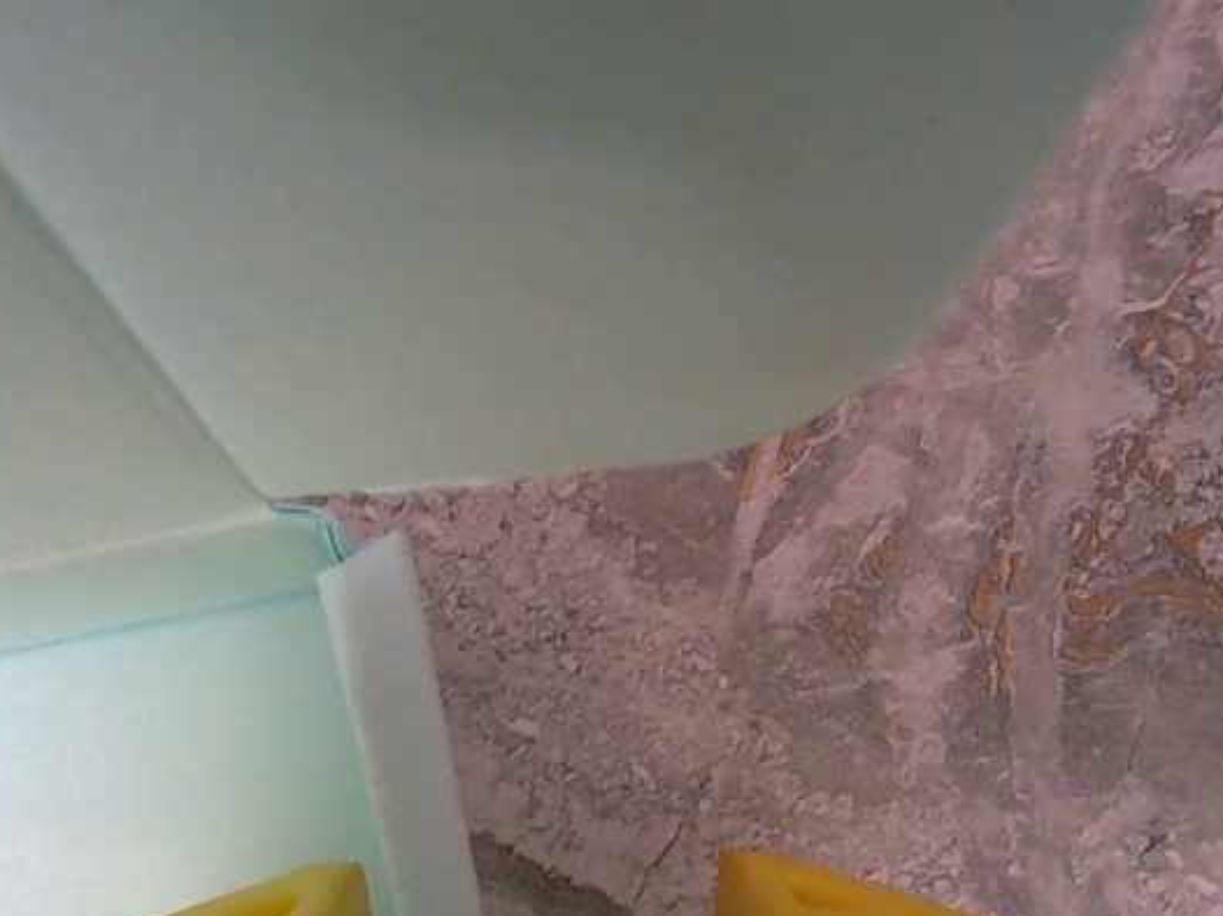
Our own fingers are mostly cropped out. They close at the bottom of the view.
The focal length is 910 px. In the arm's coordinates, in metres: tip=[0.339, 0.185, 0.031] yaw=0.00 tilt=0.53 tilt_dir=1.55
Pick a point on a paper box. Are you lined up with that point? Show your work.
Paper box: pixel (156, 268)
Where the gripper would land: (543, 866)
Offset right in the picture ≈ -0.045 m
Offset up in the picture ≈ 0.073 m
Picture right, in the arm's axes = (cos(yaw), sin(yaw)) = (cos(0.00), sin(0.00)) = (1.000, 0.000)
Picture up, in the arm's axes = (-sin(yaw), cos(yaw)) = (0.000, 1.000)
Move = offset right × picture right + offset up × picture up = -0.045 × (1.000, 0.000) + 0.073 × (0.000, 1.000) = (-0.045, 0.073) m
Goal = tip + move = (0.339, 0.185) + (-0.045, 0.073) = (0.294, 0.258) m
Length of the move = √((-0.045)² + 0.073²) = 0.086 m
Lined up (within 0.02 m)? 0.086 ≥ 0.02, so no
